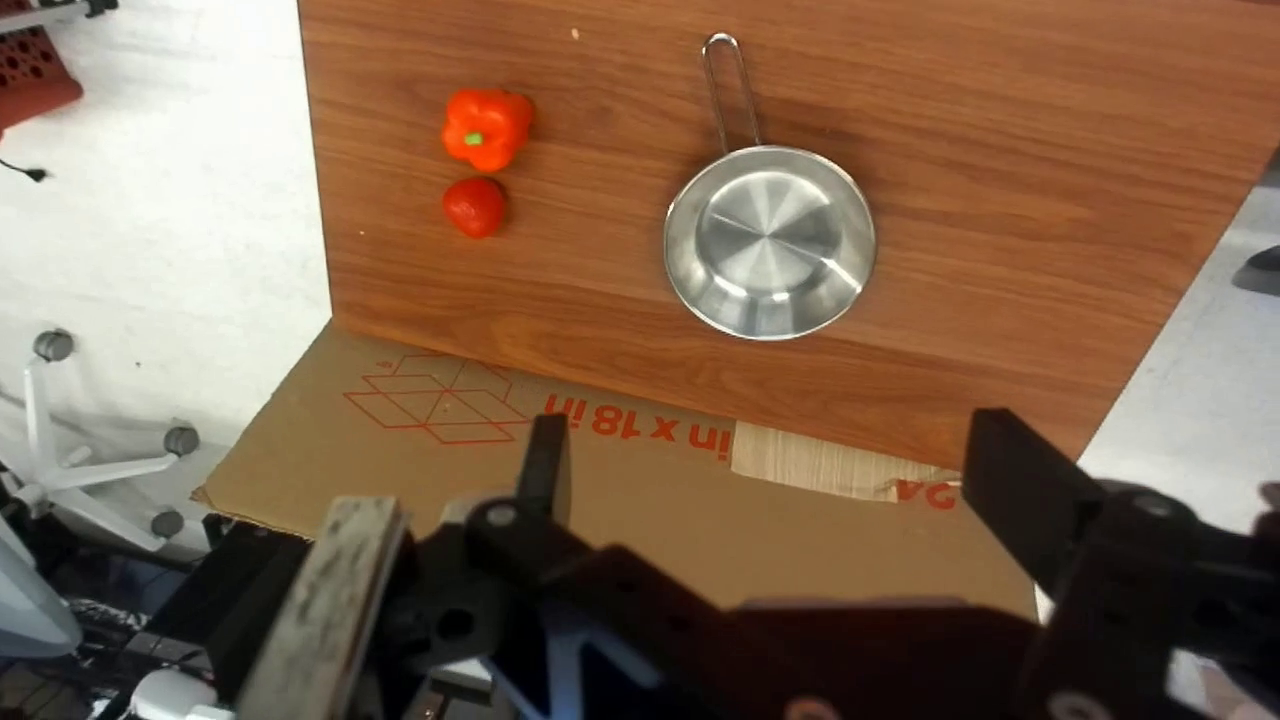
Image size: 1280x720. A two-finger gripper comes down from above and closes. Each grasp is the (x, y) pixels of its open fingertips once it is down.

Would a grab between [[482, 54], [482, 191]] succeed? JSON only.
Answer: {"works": true}

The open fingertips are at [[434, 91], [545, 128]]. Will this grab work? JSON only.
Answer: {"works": true}

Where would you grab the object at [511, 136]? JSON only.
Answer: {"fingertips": [[450, 73], [520, 175]]}

